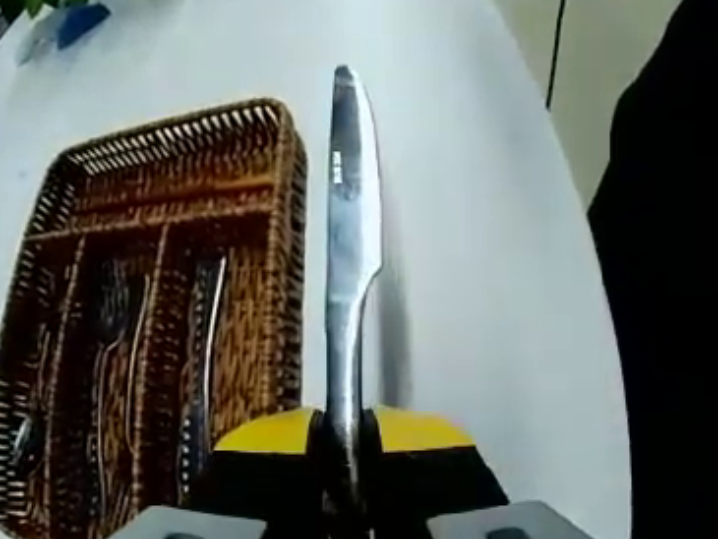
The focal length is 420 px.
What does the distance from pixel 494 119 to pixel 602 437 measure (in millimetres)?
252

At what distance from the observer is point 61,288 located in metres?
0.30

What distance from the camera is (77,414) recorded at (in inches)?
9.69

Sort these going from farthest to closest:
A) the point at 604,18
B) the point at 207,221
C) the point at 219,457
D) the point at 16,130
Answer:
1. the point at 604,18
2. the point at 16,130
3. the point at 207,221
4. the point at 219,457

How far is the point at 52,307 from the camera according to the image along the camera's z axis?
0.30 metres

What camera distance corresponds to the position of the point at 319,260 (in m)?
0.29

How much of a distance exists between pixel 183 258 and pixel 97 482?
190 mm

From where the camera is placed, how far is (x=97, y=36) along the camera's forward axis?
0.51 metres

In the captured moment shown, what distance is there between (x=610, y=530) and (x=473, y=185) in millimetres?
260

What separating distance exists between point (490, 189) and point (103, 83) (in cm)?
49.9

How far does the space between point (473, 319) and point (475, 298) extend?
0.01 metres

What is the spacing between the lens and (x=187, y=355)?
10.52 inches

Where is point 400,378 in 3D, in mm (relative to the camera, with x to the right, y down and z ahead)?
(26, 67, 248)

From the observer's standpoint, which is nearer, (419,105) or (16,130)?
(419,105)

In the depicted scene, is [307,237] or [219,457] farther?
[307,237]

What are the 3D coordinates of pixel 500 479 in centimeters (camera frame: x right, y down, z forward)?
(8.6, 12.5, 21.4)

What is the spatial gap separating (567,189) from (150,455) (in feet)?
1.11

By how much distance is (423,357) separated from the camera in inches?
9.87

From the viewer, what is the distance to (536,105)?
0.31m

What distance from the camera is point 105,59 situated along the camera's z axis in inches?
18.33

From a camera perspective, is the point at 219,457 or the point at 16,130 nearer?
the point at 219,457

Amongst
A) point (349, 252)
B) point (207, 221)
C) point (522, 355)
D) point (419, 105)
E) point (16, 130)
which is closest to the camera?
point (349, 252)

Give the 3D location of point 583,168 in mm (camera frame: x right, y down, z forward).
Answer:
(653, -275, 1045)
